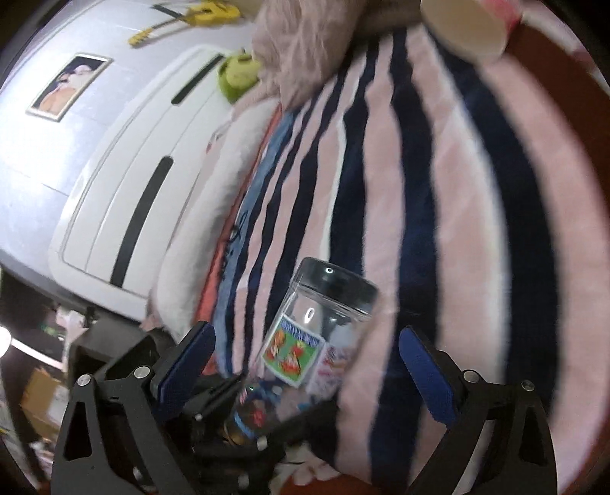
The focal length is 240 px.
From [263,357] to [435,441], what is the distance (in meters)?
0.11

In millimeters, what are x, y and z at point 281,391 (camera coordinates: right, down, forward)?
(-12, 73, 115)

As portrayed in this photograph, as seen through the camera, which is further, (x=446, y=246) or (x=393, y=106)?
(x=393, y=106)

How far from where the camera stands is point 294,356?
115 mm

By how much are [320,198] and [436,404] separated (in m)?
0.20

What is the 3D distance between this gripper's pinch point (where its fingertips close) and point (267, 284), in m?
0.13

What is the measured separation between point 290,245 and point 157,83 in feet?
3.89

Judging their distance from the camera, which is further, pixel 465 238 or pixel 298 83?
pixel 298 83

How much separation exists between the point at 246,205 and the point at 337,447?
1.295 ft

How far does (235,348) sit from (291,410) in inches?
7.65

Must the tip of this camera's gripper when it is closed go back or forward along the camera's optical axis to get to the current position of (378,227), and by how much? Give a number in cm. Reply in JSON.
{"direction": "forward", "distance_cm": 3.3}

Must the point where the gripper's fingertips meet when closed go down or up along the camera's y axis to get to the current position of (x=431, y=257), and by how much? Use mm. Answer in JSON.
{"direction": "up", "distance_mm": 38}

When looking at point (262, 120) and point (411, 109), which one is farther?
point (262, 120)

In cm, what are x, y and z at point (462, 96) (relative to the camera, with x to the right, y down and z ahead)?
(12.2, -12.6, 11.6)

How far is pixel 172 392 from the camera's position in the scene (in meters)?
0.06

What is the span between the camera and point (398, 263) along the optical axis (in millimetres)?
141

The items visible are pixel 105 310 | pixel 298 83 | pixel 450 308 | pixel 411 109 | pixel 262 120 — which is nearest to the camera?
pixel 450 308

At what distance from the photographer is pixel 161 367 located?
0.224ft

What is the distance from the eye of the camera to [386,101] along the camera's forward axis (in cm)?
19.1

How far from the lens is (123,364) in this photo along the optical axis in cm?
11.2

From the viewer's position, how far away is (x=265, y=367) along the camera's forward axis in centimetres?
12.6

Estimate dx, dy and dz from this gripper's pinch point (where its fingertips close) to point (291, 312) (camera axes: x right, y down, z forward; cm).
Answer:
(-0.8, -0.8, -0.5)

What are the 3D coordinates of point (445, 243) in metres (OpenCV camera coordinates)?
(0.079, -0.009, 0.115)

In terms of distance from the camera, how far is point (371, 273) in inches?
6.14

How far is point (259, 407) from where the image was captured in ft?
0.40

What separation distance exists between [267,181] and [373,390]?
1.131 feet

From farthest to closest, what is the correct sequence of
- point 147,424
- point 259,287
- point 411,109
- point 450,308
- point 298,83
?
point 298,83 → point 259,287 → point 411,109 → point 450,308 → point 147,424
